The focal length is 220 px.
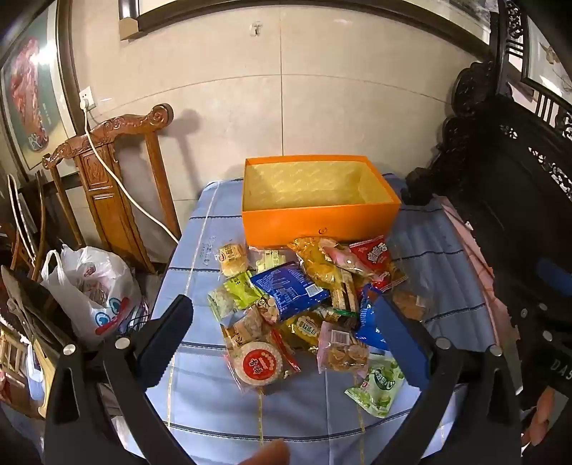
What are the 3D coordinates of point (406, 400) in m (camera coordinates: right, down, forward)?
(0.206, 0.275, 0.246)

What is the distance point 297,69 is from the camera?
42.0 centimetres

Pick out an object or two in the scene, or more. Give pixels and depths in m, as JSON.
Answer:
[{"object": "orange box", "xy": [318, 222], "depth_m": 0.428}, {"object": "blue cloth", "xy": [200, 404], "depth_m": 0.258}]

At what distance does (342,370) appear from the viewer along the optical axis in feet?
0.906

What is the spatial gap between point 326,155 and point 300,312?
413 millimetres

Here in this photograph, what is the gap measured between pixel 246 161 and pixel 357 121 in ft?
1.041

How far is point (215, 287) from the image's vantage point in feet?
1.366

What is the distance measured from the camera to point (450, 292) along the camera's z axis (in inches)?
14.98

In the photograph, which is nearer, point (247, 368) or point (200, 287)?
point (247, 368)

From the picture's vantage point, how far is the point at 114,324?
1.582ft

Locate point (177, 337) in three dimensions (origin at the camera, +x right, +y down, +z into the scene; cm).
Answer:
(-4.7, 4.5, 8.3)

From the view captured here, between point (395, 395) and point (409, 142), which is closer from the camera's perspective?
point (395, 395)

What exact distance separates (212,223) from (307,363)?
15.57 inches

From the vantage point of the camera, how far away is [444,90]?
388 mm

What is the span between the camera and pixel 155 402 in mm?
245

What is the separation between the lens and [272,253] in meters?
0.424

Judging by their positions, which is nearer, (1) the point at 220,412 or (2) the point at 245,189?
(1) the point at 220,412

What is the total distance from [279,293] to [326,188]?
1.285 ft
